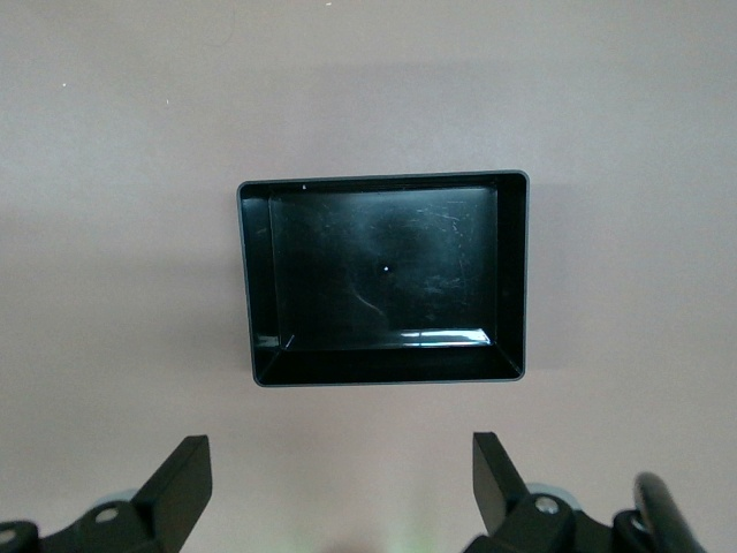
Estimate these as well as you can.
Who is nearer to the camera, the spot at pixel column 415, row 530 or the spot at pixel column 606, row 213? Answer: the spot at pixel column 606, row 213
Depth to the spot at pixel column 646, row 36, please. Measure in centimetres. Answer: about 54.6 cm
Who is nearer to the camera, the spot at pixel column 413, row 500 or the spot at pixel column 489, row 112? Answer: the spot at pixel column 489, row 112
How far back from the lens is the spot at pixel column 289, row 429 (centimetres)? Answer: about 65.5 cm
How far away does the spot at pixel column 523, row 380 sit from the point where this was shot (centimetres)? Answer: about 62.7 cm
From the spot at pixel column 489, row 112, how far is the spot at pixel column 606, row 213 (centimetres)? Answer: about 20.3 cm
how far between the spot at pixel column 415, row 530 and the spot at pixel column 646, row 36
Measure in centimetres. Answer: about 74.8 cm
